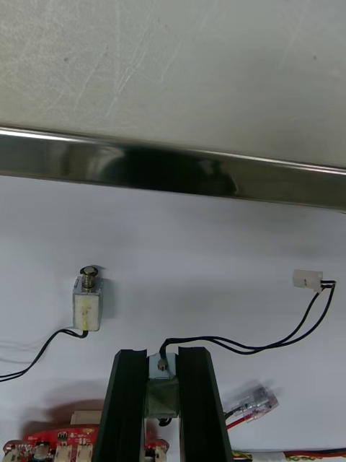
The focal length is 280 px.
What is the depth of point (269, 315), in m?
0.135
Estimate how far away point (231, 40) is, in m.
0.086
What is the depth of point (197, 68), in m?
0.089
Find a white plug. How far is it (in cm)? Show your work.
Position in the image: (299, 278)
Endpoints: (292, 279), (321, 282)
Span in the image = √((321 − 292)² + (282 − 279)²) = 29 px
Real span ≈ 1.3 cm
Depth = focal length × real span / span in the image = 280 × 1.3 / 29 = 12.6 cm
